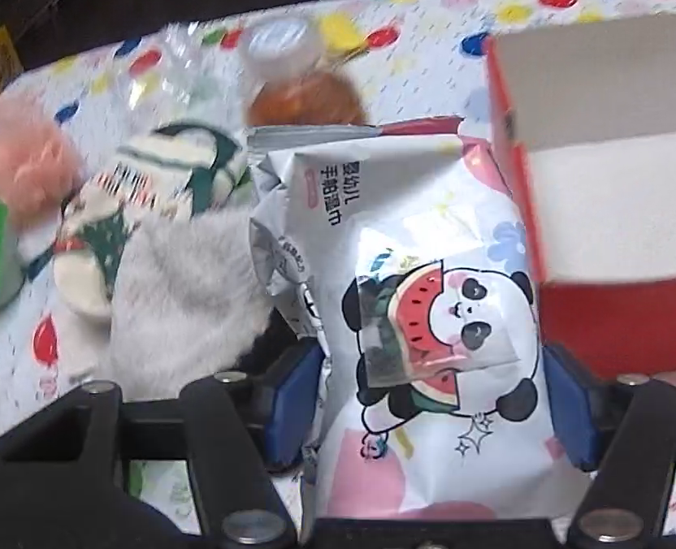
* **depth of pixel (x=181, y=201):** 46.1 cm
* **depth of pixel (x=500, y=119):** 33.1 cm
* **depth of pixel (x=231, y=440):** 8.7 cm
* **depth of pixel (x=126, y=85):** 66.9 cm
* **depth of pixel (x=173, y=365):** 34.6 cm
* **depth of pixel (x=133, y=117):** 61.4 cm
